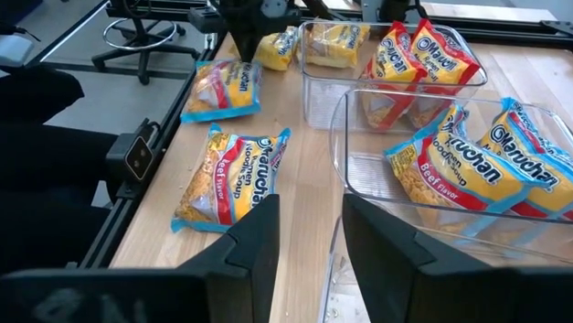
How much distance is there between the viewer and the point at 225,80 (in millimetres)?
449

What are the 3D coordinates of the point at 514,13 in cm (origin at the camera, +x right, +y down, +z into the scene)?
(55.3, -36.0, 71.7)

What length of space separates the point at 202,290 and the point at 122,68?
2.365 meters

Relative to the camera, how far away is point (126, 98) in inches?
70.75

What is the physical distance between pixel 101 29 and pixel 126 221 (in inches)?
104.92

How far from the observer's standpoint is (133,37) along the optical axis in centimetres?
219.1

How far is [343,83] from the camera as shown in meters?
0.371

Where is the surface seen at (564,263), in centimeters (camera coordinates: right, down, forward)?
(30.7, 11.2, 32.8)

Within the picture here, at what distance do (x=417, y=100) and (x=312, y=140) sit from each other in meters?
0.150

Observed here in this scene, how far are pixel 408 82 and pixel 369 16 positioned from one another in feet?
1.188

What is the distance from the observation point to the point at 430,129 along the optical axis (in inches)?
14.41

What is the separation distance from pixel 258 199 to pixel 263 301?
0.252m

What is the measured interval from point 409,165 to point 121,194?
35.6 cm

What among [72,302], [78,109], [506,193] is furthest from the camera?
[78,109]

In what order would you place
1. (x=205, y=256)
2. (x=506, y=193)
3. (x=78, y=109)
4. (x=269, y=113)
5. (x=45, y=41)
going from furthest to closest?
1. (x=45, y=41)
2. (x=78, y=109)
3. (x=269, y=113)
4. (x=506, y=193)
5. (x=205, y=256)

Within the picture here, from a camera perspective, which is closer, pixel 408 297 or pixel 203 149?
pixel 408 297

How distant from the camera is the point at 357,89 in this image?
0.357m

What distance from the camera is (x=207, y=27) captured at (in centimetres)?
41.7

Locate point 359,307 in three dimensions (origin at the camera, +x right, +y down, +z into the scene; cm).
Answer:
(7.2, 14.5, 29.3)

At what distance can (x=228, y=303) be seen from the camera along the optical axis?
42mm

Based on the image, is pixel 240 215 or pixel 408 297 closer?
pixel 408 297

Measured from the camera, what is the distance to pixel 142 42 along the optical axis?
2.049 meters
